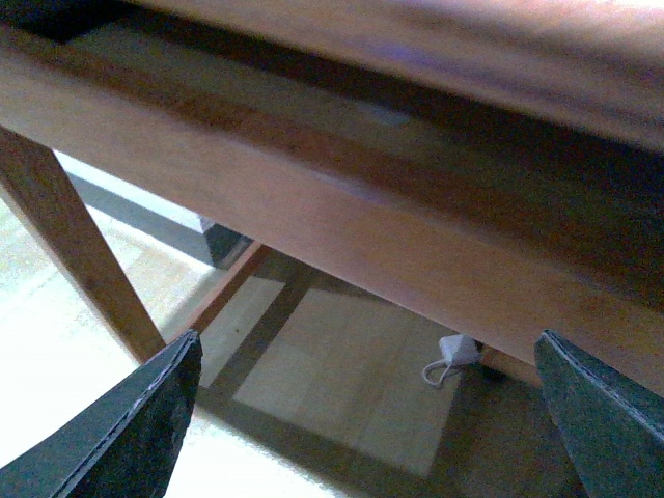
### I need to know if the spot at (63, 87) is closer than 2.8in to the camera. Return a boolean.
false

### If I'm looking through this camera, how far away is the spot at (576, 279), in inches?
Roughly 4.0in.

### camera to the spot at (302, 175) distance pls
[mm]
The camera is 119mm from the spot at (302, 175).

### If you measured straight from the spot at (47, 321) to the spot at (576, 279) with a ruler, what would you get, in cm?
Roughly 96.2cm.

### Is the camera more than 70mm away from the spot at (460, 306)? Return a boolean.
true

